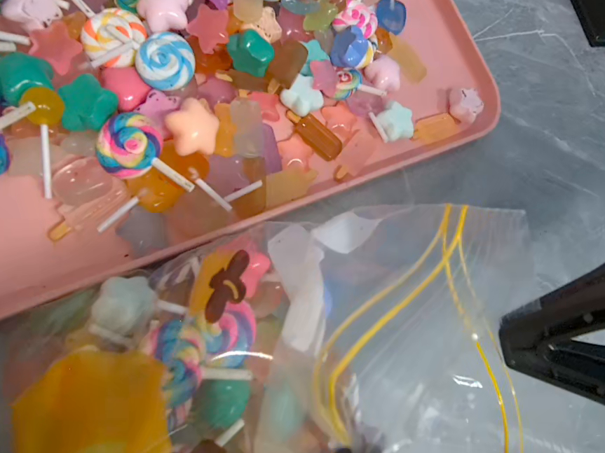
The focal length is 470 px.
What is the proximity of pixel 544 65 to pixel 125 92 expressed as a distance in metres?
0.311

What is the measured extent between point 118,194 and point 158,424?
0.339ft

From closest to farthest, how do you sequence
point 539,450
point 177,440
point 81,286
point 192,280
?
1. point 177,440
2. point 192,280
3. point 81,286
4. point 539,450

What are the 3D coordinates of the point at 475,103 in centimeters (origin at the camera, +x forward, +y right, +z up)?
(29.0, 11.3, 7.5)

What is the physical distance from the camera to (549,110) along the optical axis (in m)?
0.340

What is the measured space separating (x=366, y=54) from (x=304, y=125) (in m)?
0.056

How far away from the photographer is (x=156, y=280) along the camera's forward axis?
0.631 feet

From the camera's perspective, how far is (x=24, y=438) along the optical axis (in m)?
0.165

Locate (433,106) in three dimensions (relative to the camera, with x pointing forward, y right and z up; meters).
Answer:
(0.296, 0.087, 0.074)

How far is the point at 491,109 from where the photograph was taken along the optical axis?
30.2cm

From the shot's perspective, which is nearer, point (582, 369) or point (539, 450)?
point (582, 369)

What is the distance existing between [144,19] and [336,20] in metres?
0.104

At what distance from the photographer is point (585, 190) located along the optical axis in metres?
0.327

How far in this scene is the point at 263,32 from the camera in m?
0.245

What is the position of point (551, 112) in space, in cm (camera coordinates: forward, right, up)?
(34.0, 19.3, 8.3)

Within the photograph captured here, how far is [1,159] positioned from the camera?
0.199 m

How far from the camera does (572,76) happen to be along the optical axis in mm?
363

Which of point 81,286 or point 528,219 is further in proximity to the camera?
point 528,219

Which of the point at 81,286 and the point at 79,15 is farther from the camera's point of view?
the point at 79,15

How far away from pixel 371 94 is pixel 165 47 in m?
0.112

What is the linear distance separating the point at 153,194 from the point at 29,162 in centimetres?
4.8

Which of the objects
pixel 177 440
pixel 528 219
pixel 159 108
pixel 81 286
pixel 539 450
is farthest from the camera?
pixel 528 219

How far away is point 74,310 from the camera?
7.32 inches
